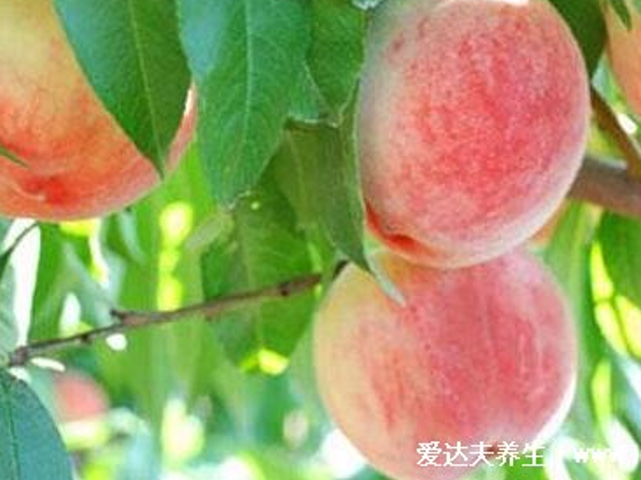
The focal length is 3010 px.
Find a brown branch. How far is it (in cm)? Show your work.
Location: (160, 319)
Edge pixels: (13, 354), (317, 281)
Span in pixels = sqrt((317 - 13)**2 + (354 - 281)**2) = 313 px
Physical span ~ 10.0 cm
Distance = focal length * physical span / span in pixels = 3010 * 10.0 / 313 = 96.2 cm
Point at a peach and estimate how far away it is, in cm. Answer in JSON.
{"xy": [468, 120], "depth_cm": 82.3}
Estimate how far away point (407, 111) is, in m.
0.82
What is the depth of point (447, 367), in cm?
93.7
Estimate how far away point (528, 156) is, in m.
0.83
